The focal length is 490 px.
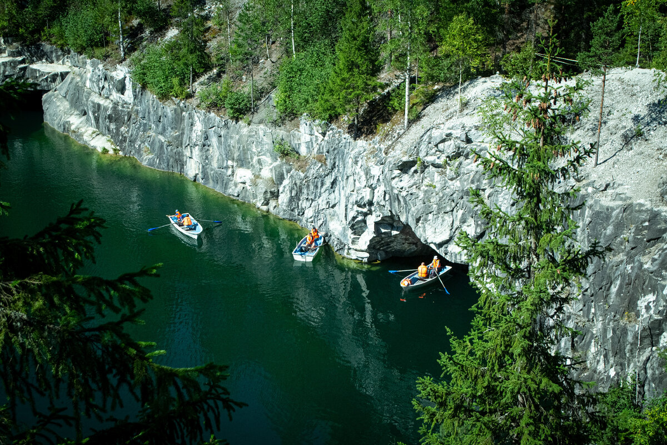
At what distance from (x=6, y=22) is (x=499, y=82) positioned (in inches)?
2460

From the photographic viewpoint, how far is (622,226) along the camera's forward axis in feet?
64.9

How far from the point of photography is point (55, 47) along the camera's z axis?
63.8 meters

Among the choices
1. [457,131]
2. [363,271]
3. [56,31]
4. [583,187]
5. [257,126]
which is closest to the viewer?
[583,187]

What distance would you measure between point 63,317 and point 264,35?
46.5 metres

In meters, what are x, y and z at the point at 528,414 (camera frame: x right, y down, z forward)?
(4.23, 4.14, 10.68)

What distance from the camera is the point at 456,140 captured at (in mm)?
28172

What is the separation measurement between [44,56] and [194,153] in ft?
108

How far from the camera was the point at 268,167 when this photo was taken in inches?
1679

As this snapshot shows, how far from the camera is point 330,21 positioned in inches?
1850

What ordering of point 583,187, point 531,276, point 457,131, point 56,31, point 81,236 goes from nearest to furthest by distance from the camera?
point 81,236 → point 531,276 → point 583,187 → point 457,131 → point 56,31

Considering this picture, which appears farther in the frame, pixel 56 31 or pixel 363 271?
pixel 56 31

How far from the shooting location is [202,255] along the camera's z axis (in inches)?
1375

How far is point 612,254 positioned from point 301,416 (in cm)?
1468

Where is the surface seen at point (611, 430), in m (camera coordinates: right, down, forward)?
(7.51, 5.62, 13.36)

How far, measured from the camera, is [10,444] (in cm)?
567

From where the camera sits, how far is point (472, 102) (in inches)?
1251

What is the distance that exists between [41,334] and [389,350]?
22.3 m

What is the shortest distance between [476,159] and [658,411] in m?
9.25

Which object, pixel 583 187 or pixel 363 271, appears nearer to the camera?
pixel 583 187

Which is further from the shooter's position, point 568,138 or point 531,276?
point 568,138

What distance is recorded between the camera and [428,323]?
28281mm

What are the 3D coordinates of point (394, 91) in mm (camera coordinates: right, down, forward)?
(4518, -9717, 36656)
